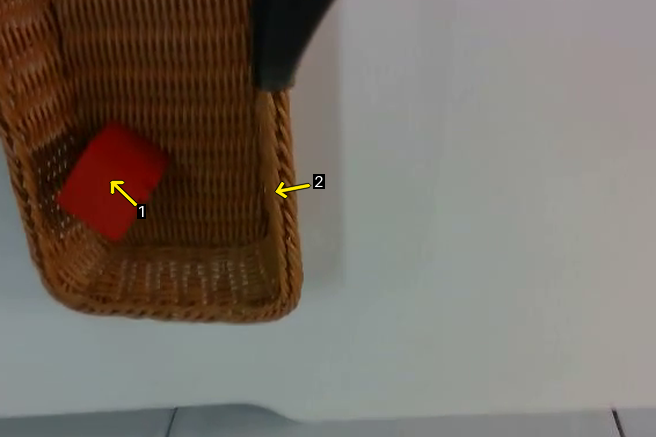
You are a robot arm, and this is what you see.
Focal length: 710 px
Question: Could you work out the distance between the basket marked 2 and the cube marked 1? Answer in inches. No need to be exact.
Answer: 4

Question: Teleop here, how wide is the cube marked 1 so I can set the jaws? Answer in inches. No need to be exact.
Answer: 2

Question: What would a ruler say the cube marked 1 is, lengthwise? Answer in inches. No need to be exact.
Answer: 3

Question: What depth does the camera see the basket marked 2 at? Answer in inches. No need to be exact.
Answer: 17

